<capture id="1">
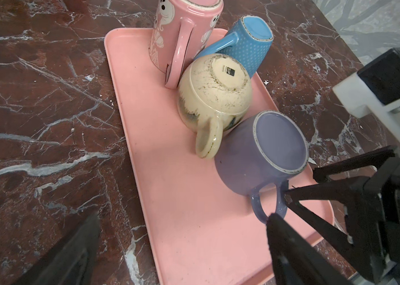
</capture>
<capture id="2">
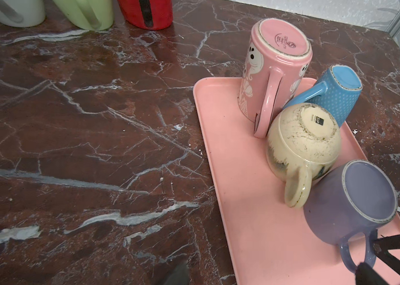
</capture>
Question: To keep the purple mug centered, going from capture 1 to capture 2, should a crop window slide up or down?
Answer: Down

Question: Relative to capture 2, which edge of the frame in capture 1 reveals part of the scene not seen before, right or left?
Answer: Right

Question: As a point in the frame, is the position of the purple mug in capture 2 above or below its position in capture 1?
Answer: Below

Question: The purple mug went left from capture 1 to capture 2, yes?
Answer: No

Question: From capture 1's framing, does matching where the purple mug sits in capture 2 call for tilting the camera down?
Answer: No

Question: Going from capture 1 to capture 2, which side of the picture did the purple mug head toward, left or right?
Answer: Right

